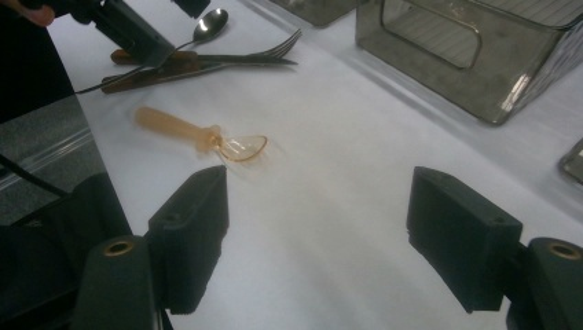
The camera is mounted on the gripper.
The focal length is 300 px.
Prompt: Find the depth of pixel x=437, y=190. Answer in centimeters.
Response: 8.2 centimeters

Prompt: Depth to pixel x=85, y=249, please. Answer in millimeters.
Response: 253 millimeters

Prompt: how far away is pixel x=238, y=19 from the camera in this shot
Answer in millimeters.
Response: 344 millimeters

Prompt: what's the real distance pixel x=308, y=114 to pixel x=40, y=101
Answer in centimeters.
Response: 133.4 centimeters

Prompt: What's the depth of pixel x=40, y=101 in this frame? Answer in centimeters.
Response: 113.4 centimeters

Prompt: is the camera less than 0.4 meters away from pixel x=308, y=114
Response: Yes

